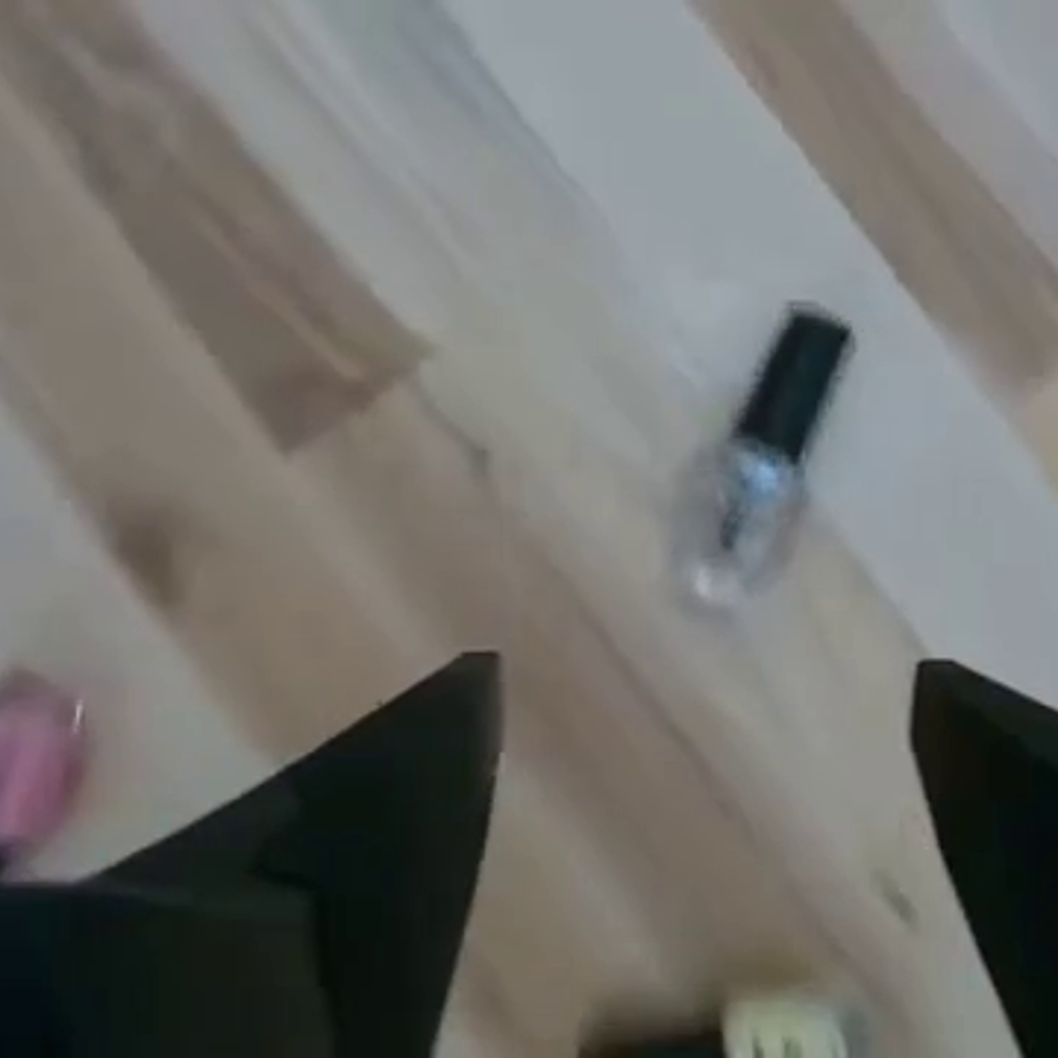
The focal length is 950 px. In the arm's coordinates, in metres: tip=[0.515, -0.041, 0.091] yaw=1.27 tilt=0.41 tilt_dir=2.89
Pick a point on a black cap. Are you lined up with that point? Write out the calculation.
Black cap: pixel (797, 374)
Where the gripper would land: (680, 638)
Offset right in the image ≈ 0.025 m
Offset up in the image ≈ 0.056 m
Image right, in the arm's axes = (cos(yaw), sin(yaw)) = (cos(1.27), sin(1.27)) = (0.296, 0.955)
Image up, in the arm's axes = (-sin(yaw), cos(yaw)) = (-0.955, 0.296)
Move = offset right × image right + offset up × image up = 0.025 × (0.296, 0.955) + 0.056 × (-0.955, 0.296) = (-0.046, 0.040) m
Target = tip + move = (0.515, -0.041) + (-0.046, 0.040) = (0.469, -0.001) m
Length of the move = √((-0.046)² + 0.040²) = 0.061 m
Lined up (within 0.02 m)? 0.061 ≥ 0.02, so no
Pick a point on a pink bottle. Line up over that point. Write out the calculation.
Pink bottle: pixel (1, 771)
Where the gripper would land: (680, 638)
Offset right in the image ≈ -0.142 m
Offset up in the image ≈ -0.027 m
Image right, in the arm's axes = (cos(yaw), sin(yaw)) = (cos(1.27), sin(1.27)) = (0.296, 0.955)
Image up, in the arm's axes = (-sin(yaw), cos(yaw)) = (-0.955, 0.296)
Move = offset right × image right + offset up × image up = -0.142 × (0.296, 0.955) + (-0.027) × (-0.955, 0.296) = (-0.016, -0.144) m
Target = tip + move = (0.515, -0.041) + (-0.016, -0.144) = (0.499, -0.185) m
Length of the move = √((-0.016)² + (-0.144)²) = 0.145 m
Lined up before moving (within 0.02 m)? 0.145 ≥ 0.02, so no
